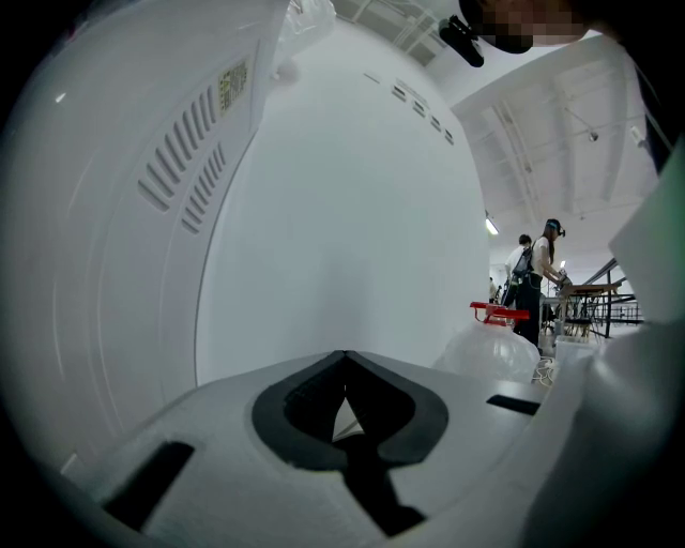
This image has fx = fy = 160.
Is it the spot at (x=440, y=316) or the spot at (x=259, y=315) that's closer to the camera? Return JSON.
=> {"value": "spot at (x=259, y=315)"}
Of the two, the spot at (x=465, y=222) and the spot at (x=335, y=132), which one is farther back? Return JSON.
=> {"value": "spot at (x=465, y=222)"}
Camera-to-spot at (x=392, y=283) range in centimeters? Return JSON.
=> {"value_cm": 38.6}
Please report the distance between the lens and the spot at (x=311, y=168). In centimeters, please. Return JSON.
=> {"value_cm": 30.9}
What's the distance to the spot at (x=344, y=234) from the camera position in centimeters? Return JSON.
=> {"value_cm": 33.4}
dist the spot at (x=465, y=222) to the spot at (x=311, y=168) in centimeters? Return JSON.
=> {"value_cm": 70.2}
